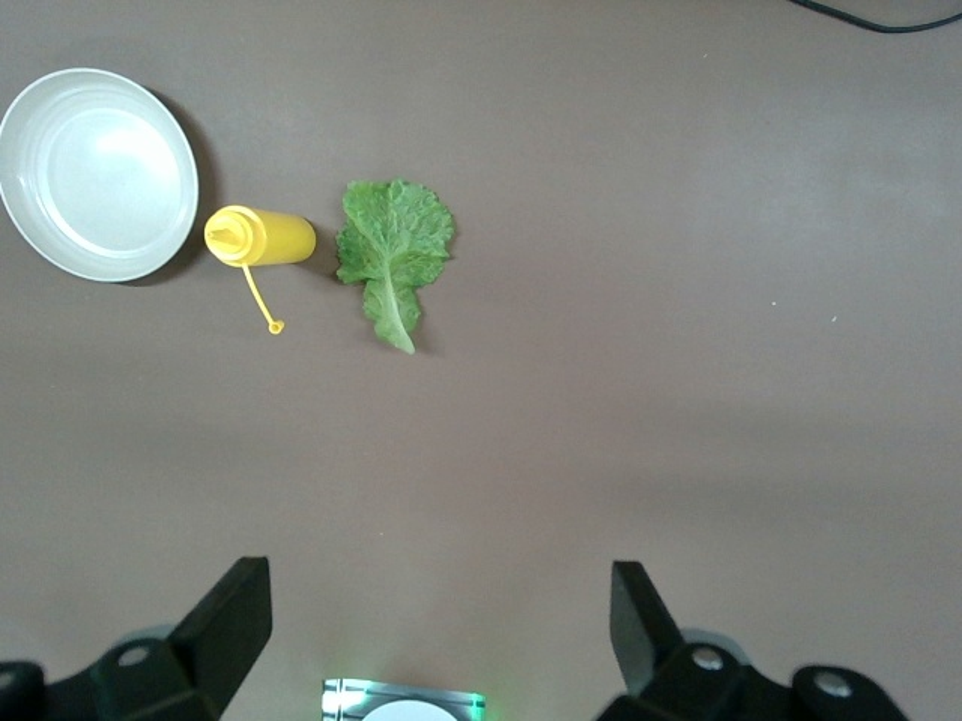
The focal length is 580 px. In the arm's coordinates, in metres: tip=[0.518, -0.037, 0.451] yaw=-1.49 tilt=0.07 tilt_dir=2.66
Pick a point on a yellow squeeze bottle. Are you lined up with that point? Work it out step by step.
Yellow squeeze bottle: at (245, 236)
Going straight down, the gripper lands at: (486, 343)
Offset right in the picture ≈ -0.182 m
Offset up in the picture ≈ 0.107 m
Picture right, in the arm's axes = (cos(yaw), sin(yaw)) = (cos(-1.49), sin(-1.49)) = (0.081, -0.997)
Picture up, in the arm's axes = (-sin(yaw), cos(yaw)) = (0.997, 0.081)
Move = offset right · picture right + offset up · picture up = -0.182 · (0.081, -0.997) + 0.107 · (0.997, 0.081) = (0.092, 0.190) m
Target = tip + move = (0.518, -0.037) + (0.092, 0.190) = (0.610, 0.153) m
Length of the move = √(0.092² + 0.190²) = 0.211 m
Lined up (within 0.02 m)? 0.211 ≥ 0.02, so no
